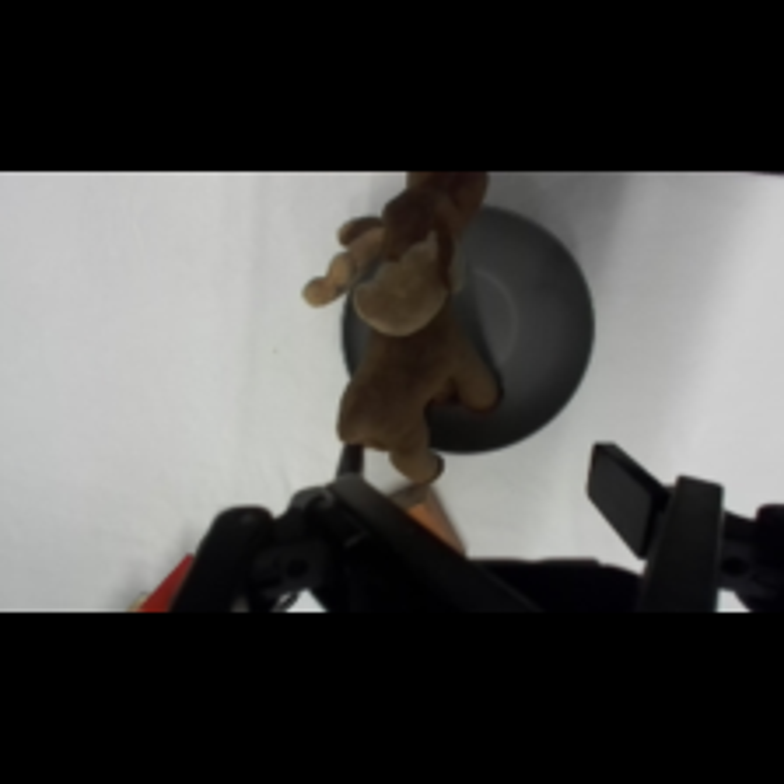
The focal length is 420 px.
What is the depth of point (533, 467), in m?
0.372
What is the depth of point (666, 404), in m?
0.351
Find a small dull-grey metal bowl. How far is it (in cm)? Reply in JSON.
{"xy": [523, 299], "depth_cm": 33.1}
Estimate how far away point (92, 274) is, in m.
0.364
